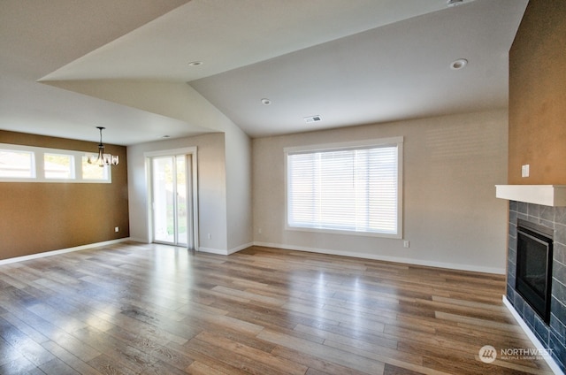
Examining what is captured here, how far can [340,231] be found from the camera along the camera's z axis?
16.7ft

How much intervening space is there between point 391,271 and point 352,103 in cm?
290

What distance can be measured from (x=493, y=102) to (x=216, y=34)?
4064mm

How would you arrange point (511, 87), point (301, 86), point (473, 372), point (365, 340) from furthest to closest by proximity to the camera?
point (301, 86), point (511, 87), point (365, 340), point (473, 372)

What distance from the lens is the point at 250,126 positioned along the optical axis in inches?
213

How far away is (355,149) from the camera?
4918 millimetres

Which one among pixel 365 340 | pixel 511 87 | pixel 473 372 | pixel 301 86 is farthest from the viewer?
pixel 301 86

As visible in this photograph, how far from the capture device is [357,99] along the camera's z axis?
399cm

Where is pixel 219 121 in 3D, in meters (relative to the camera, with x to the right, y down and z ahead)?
(-1.30, -1.35, 5.00)

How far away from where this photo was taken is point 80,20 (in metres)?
1.76

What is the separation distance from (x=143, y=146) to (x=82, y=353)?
5.38 meters

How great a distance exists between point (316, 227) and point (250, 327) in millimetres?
3091

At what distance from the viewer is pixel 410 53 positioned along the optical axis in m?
2.98

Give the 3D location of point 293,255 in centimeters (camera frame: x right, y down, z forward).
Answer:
(22, 143, 516)

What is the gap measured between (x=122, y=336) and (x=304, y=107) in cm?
403

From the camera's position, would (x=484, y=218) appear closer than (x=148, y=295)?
No

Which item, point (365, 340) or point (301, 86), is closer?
point (365, 340)

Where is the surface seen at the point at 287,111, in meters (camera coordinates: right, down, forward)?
(0.09, -1.42, 4.59)

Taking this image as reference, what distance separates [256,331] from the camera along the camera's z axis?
2461 mm

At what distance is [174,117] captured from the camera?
405 centimetres

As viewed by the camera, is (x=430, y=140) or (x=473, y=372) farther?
(x=430, y=140)

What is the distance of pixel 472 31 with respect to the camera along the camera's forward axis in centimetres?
261

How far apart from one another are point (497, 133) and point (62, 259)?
27.5 feet
